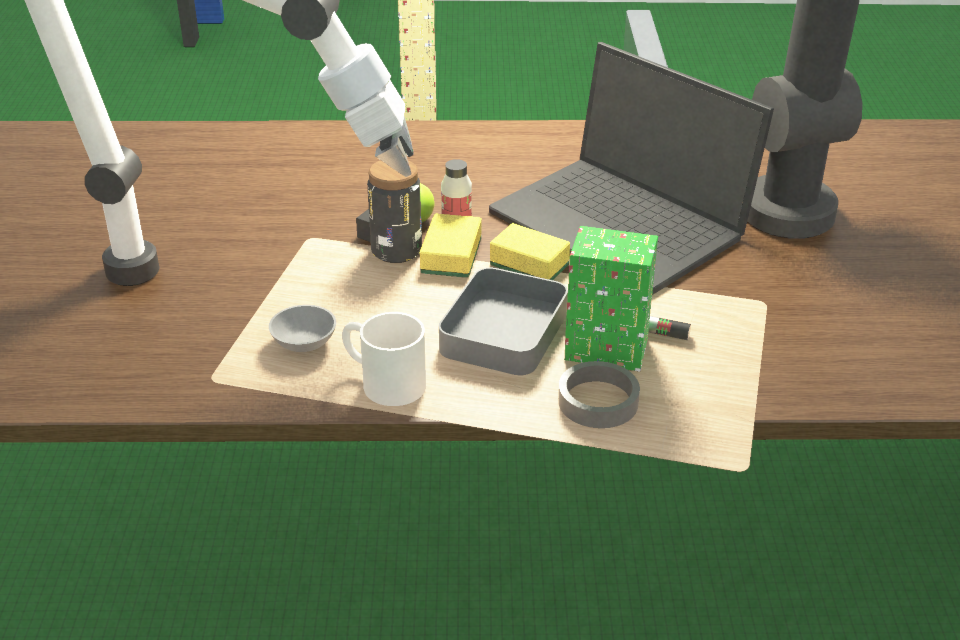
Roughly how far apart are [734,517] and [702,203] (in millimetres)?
662

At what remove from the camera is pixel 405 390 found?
1401 mm

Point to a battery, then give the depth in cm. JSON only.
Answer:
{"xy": [669, 328], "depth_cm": 150.7}

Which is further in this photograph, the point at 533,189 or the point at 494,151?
the point at 494,151

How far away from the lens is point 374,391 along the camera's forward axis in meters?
1.407

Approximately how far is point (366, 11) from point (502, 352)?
9.130 feet

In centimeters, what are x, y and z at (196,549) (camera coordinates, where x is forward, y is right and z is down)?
(206.3, -48.0, 38.8)

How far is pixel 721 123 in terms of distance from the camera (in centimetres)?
166.2

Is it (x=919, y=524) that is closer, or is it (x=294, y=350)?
(x=294, y=350)

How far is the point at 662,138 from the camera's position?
1742 mm

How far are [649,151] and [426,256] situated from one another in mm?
385

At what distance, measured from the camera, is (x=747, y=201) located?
1669 mm

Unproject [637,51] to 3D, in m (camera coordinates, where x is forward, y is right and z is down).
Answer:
(3.171, 0.409, -0.698)

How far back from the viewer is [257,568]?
2029 mm

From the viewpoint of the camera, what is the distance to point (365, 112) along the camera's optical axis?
140.5cm

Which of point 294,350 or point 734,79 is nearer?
point 294,350

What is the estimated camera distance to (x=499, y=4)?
4.044m

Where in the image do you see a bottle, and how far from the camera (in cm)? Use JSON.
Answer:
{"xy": [456, 189], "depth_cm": 167.2}

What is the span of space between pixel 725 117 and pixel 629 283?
385 millimetres
